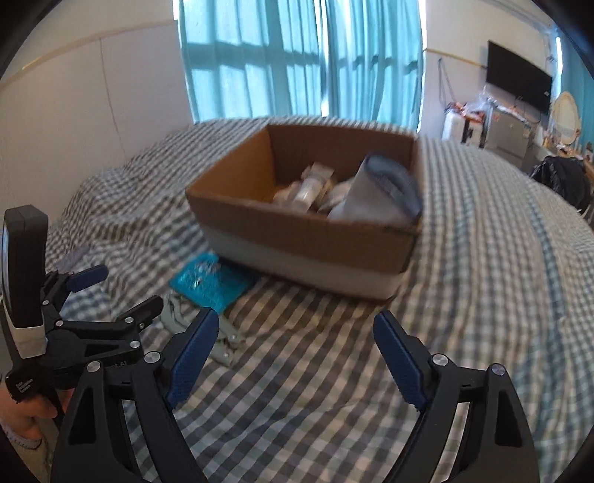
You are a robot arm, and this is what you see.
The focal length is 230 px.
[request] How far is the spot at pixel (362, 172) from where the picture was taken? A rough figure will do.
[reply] Approx. 0.16 m.
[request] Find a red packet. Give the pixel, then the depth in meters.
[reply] Red packet not visible.
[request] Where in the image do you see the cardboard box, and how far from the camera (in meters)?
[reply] (297, 230), 0.17 m
